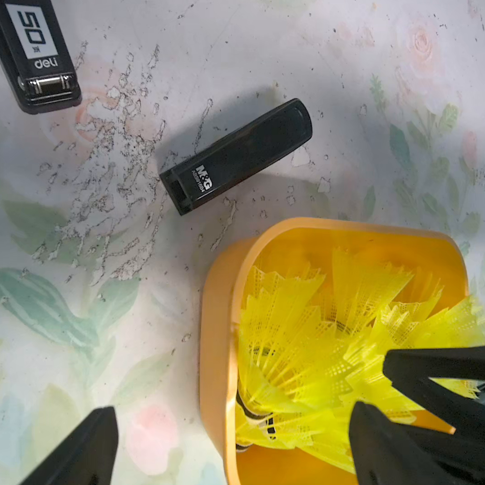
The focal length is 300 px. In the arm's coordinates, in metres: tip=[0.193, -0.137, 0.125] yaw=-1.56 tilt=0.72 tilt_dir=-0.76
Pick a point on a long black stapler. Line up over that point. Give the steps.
Long black stapler: at (14, 26)
Where the gripper would land: (139, 325)
Offset right in the picture ≈ -0.064 m
Offset up in the picture ≈ 0.139 m
Picture right, in the arm's axes = (cos(yaw), sin(yaw)) = (cos(-1.56), sin(-1.56)) = (0.011, -1.000)
Picture up, in the arm's axes = (-sin(yaw), cos(yaw)) = (1.000, 0.011)
Move = offset right · picture right + offset up · picture up = -0.064 · (0.011, -1.000) + 0.139 · (1.000, 0.011) = (0.138, 0.066) m
New position = tip + move = (0.193, -0.137) + (0.138, 0.066) = (0.331, -0.071) m
Distance to move = √(0.138² + 0.066²) = 0.153 m
Lined up before moving (within 0.02 m)? 0.153 ≥ 0.02, so no
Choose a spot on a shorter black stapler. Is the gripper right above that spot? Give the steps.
Shorter black stapler: at (236, 156)
Where the gripper would land: (139, 325)
Offset right in the picture ≈ 0.048 m
Offset up in the picture ≈ 0.098 m
Picture right, in the arm's axes = (cos(yaw), sin(yaw)) = (cos(-1.56), sin(-1.56)) = (0.011, -1.000)
Picture up, in the arm's axes = (-sin(yaw), cos(yaw)) = (1.000, 0.011)
Move = offset right · picture right + offset up · picture up = 0.048 · (0.011, -1.000) + 0.098 · (1.000, 0.011) = (0.099, -0.047) m
New position = tip + move = (0.193, -0.137) + (0.099, -0.047) = (0.292, -0.184) m
Distance to move = √(0.099² + (-0.047)²) = 0.110 m
Lined up (within 0.02 m)? 0.110 ≥ 0.02, so no
